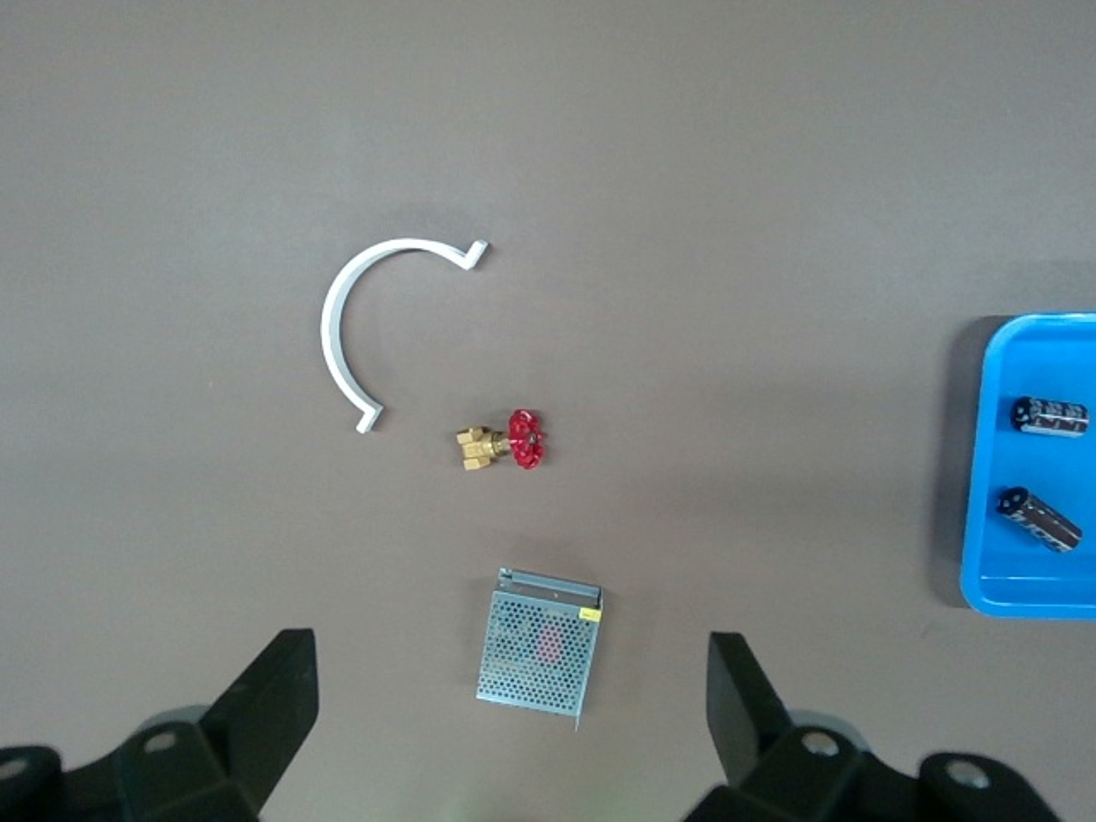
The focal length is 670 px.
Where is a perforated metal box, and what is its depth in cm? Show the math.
Location: (545, 617)
Edges: (526, 706), (552, 577)
Size in the image = √((552 - 526)² + (706 - 577)²) = 132 px
Real size ≈ 12.3 cm
Depth = focal length · real size / size in the image = 670 · 12.3 / 132 = 62.4 cm
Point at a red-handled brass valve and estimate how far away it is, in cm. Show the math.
Location: (482, 444)
Edges: (458, 441), (541, 438)
Size in the image = √((541 - 458)² + (441 - 438)²) = 83 px
Real size ≈ 7.6 cm
Depth = focal length · real size / size in the image = 670 · 7.6 / 83 = 61.3 cm
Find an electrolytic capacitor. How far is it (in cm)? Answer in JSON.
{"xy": [1018, 504], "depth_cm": 56.7}
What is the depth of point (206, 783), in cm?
9.0
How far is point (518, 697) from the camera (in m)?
0.62
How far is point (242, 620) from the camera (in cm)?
65.6
